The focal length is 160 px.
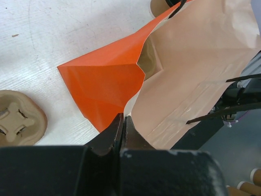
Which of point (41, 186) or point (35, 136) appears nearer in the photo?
point (41, 186)

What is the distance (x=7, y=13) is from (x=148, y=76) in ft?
1.01

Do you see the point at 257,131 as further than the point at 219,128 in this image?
Yes

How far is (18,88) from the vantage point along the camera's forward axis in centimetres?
31.5

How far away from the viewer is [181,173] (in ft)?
0.10

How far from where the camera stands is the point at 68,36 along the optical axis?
0.35 metres

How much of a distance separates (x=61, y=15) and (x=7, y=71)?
0.16 metres

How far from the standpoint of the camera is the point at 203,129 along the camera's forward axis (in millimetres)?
523

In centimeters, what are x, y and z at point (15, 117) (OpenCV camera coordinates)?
(-21.3, 3.3, 29.7)

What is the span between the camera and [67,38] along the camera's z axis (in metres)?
0.35

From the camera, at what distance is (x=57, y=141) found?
0.35 metres

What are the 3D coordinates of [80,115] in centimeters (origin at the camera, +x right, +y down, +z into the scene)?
(-11.2, 3.4, 36.6)

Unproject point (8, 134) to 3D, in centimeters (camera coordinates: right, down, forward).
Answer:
(-22.4, 6.4, 29.3)

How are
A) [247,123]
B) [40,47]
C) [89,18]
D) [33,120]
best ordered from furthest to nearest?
[247,123], [89,18], [40,47], [33,120]

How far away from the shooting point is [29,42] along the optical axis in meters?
0.32

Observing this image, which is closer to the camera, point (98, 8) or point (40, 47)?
point (40, 47)

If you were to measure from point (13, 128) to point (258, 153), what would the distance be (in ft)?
2.81

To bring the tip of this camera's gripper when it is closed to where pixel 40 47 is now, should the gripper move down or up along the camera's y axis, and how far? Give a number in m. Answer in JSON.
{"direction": "up", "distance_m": 0.125}

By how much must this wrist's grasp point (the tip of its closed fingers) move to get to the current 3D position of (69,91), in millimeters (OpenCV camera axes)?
(-126, -35, 200)

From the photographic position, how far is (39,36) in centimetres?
32.8

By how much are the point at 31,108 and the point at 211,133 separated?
0.53m

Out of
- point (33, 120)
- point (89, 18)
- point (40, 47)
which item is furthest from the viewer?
point (89, 18)

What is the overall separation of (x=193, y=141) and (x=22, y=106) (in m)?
0.47

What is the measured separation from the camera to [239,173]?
0.61m

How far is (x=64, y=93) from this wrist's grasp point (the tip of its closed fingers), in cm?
24.6

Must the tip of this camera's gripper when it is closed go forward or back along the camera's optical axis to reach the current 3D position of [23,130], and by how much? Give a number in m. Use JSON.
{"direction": "forward", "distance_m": 0.151}
